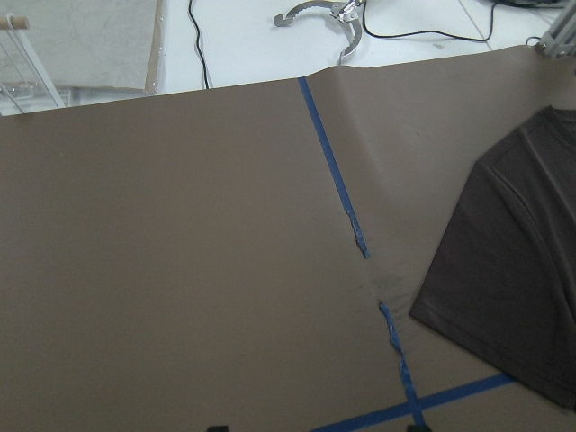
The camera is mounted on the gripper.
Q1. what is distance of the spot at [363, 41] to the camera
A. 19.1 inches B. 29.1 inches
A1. B. 29.1 inches

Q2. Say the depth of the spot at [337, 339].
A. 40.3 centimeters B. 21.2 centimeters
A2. A. 40.3 centimeters

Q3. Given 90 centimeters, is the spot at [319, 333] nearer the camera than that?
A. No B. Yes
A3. B. Yes

